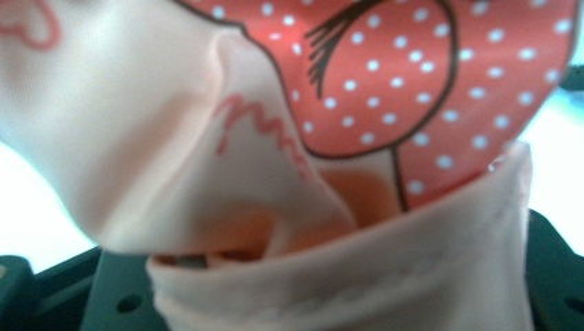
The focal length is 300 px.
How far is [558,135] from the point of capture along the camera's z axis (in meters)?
0.231

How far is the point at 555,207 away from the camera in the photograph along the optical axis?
0.220 metres

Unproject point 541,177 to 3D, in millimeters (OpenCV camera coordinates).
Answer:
(189, 9, 224)

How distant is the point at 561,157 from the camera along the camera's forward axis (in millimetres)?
227

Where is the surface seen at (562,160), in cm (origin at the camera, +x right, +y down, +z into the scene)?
(20.7, -0.4, 22.7)

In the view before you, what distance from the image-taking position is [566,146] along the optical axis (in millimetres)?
229

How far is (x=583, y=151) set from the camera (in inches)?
9.00

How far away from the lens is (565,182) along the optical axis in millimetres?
224

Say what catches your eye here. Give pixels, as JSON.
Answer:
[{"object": "glove", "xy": [289, 138]}]

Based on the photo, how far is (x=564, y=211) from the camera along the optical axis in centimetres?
22.0

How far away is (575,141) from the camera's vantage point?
0.755ft
